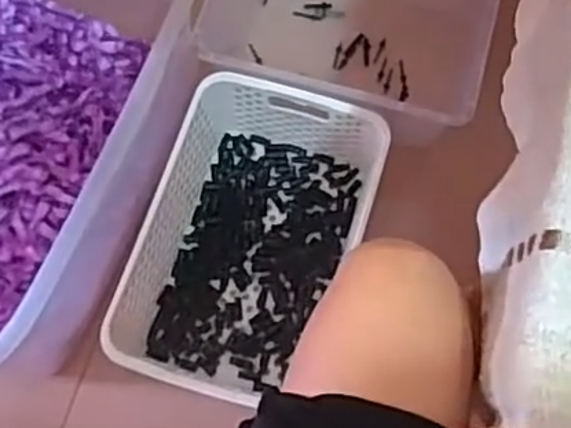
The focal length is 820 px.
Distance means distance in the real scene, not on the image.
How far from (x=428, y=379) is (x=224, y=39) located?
1.922 feet

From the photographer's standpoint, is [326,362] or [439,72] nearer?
[326,362]

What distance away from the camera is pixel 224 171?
3.056 feet

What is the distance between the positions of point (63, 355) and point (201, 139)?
0.258 meters

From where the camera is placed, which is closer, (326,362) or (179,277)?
(326,362)

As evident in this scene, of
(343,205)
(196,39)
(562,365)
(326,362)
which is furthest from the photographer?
(343,205)

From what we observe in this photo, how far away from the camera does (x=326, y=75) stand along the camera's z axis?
3.192 feet

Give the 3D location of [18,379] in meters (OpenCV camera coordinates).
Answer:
(-0.263, 0.161, 0.857)

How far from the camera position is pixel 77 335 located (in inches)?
34.30

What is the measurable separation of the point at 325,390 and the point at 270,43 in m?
0.635

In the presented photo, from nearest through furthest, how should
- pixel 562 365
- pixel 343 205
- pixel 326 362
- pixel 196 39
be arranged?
pixel 562 365
pixel 326 362
pixel 196 39
pixel 343 205

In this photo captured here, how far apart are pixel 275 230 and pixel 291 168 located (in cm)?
7.4

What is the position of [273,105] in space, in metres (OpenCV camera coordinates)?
(-0.013, -0.115, 0.868)

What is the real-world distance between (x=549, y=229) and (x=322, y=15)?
0.642m

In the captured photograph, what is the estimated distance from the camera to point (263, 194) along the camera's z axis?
3.031 ft

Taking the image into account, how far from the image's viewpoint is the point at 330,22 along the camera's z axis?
0.984 metres

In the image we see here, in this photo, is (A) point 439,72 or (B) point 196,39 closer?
(B) point 196,39

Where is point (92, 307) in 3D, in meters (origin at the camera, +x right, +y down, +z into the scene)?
(-0.195, 0.094, 0.870)

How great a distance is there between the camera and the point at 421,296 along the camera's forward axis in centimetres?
44.1

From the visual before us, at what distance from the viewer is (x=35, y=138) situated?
86.1 centimetres

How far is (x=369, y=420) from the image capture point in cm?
41.8

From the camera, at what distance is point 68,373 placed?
870mm

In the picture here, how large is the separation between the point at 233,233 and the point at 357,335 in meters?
0.487
